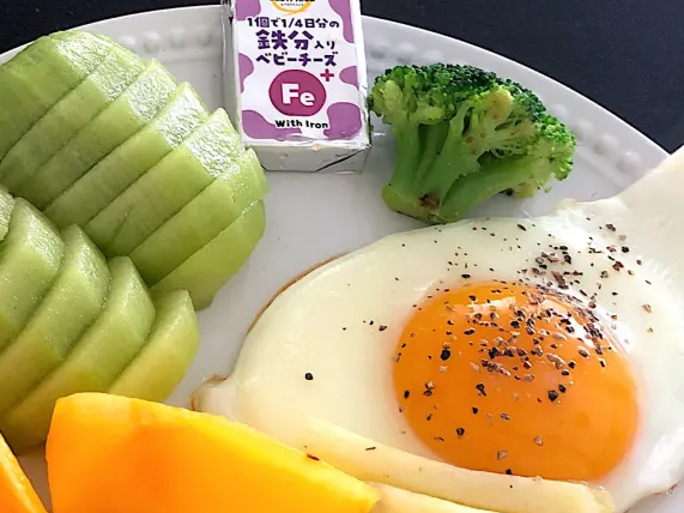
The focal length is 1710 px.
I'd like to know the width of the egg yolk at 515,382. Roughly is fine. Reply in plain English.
That'd be about 2 inches.
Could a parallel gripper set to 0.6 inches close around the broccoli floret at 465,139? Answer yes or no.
no
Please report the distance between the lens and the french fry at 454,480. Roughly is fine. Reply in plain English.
About 11 inches.
